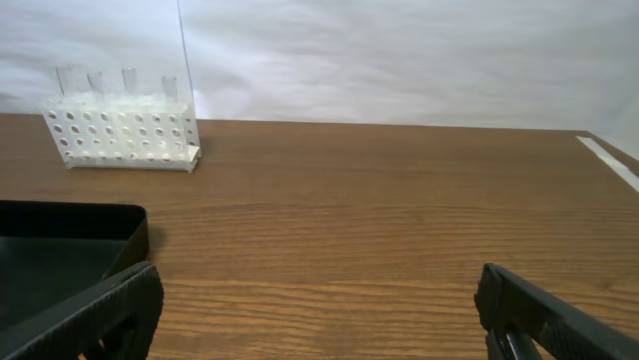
Exercise: find the lateral displacement from the fingertips to the black tray @ (72, 243). A rough figure will do.
26 cm left

After going 10 cm forward, am I still short of the black tray @ (72, 243)?
yep

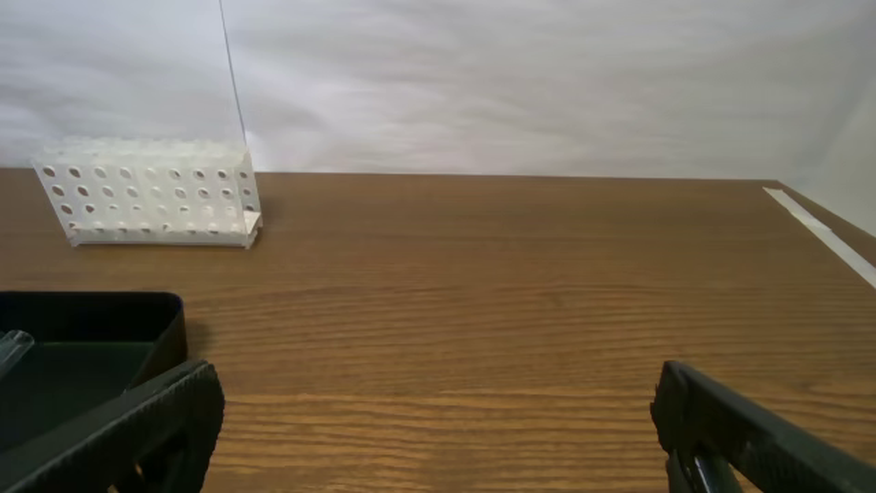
Exercise: find the lateral displacement from the fingertips to the white rack @ (138, 191). A rough figure will do.
30 cm left

After going 60 cm forward, am I still short of the white rack @ (138, 191)?
nope

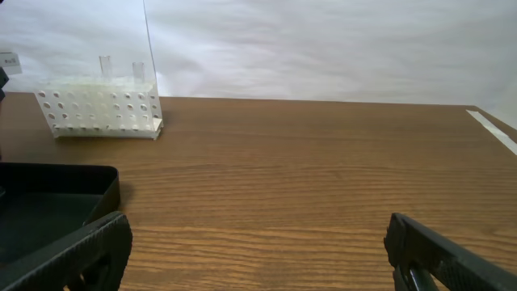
Exercise: find the lateral displacement from the fingertips to the black tray @ (58, 196). A rough figure will do.
26 cm left

After going 20 cm forward, am I still short of the black tray @ (58, 196)?
nope

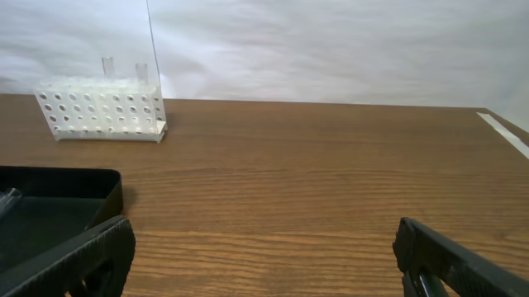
Exercise: find the lateral displacement from the fingertips to the black tray @ (72, 198). A rough figure will do.
25 cm left

After going 40 cm forward, am I still short of the black tray @ (72, 198)?
nope

